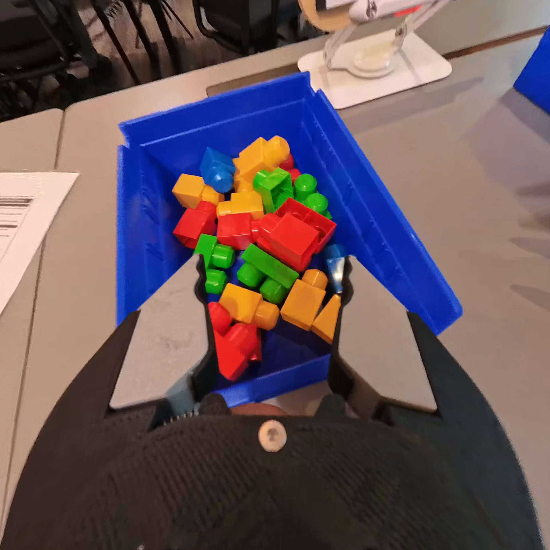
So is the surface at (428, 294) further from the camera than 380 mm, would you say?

no

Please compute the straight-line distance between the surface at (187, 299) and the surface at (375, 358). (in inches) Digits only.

2.8

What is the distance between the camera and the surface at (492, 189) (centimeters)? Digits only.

28.9

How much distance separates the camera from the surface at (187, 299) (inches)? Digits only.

3.7

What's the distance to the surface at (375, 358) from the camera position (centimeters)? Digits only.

7.1

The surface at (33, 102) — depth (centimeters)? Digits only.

172.7

